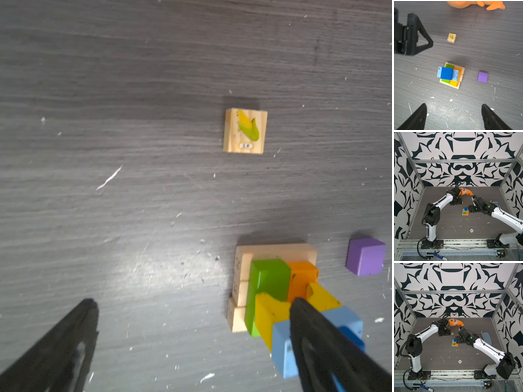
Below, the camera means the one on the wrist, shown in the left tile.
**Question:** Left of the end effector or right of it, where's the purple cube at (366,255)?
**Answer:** Right.

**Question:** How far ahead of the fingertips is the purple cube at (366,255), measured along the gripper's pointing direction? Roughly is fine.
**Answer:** About 101 millimetres.

